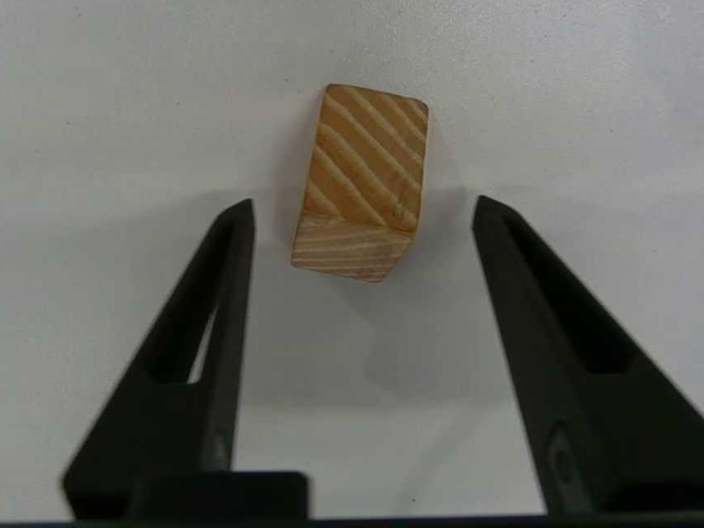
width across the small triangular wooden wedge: 2.6 cm
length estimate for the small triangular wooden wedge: 4.7 cm
